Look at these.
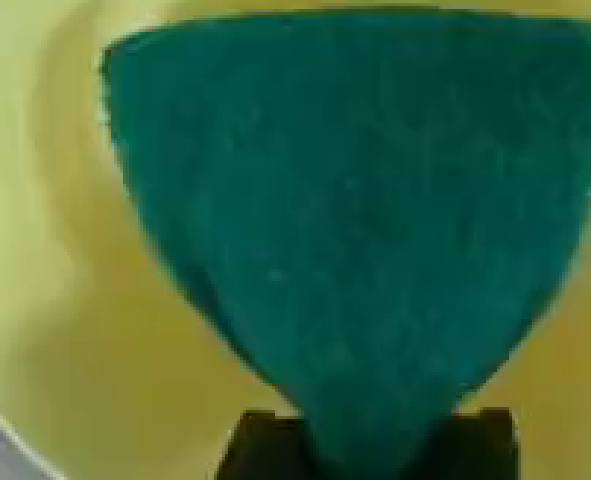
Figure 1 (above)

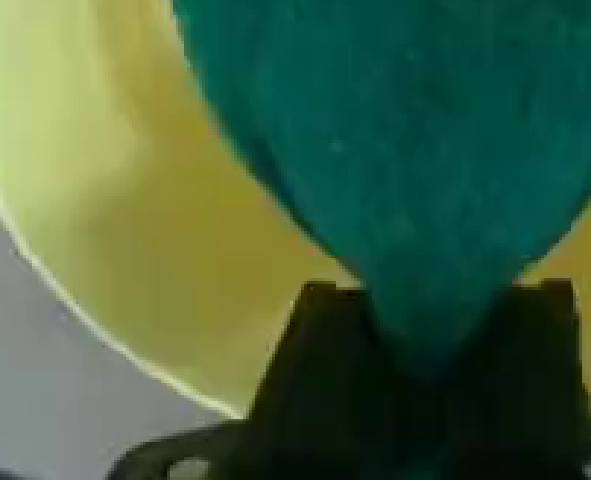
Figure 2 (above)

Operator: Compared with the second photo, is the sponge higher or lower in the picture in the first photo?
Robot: lower
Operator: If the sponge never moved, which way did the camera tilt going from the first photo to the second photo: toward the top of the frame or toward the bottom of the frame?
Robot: toward the bottom of the frame
